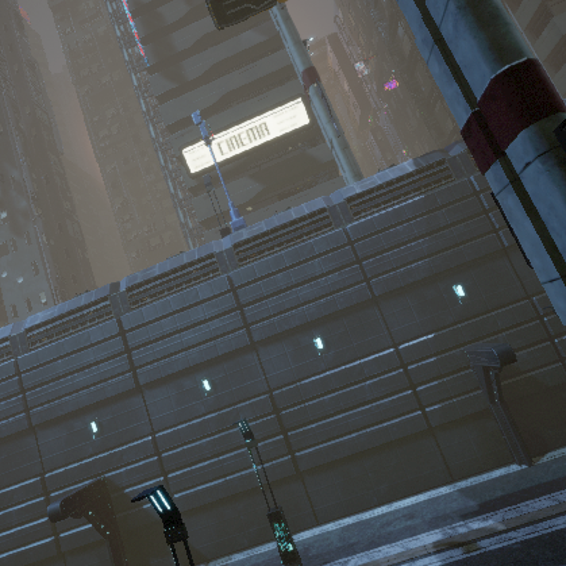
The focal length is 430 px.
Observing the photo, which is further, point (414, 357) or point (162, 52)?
point (162, 52)

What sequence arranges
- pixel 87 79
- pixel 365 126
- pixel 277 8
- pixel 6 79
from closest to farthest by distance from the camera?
pixel 277 8, pixel 6 79, pixel 365 126, pixel 87 79

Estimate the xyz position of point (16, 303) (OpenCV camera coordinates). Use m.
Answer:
(-24.09, 1.83, 37.32)

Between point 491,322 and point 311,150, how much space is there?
19.9 metres

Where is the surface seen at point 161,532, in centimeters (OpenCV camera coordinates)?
(-564, 1148, 1962)

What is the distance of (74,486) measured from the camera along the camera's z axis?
20.1 metres

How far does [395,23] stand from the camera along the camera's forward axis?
37.8m

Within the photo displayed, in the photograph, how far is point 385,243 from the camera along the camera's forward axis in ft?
66.7

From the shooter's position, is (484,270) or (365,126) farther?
(365,126)

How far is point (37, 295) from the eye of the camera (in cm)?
3721

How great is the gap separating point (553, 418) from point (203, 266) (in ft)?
54.9

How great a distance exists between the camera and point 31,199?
1569 inches

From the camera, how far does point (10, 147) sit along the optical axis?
39.8 m

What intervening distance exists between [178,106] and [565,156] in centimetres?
3369

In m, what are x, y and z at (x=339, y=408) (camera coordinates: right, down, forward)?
(2.44, 5.55, 19.45)

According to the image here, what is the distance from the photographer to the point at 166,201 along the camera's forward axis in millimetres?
65049

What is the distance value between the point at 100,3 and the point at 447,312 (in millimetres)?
79318

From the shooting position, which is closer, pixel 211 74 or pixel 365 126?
pixel 211 74

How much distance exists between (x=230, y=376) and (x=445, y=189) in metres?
13.2

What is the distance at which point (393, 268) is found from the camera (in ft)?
66.1

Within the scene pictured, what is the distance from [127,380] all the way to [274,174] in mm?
19835

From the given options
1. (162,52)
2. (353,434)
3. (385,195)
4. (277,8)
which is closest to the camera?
(353,434)

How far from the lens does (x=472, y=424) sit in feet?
62.4
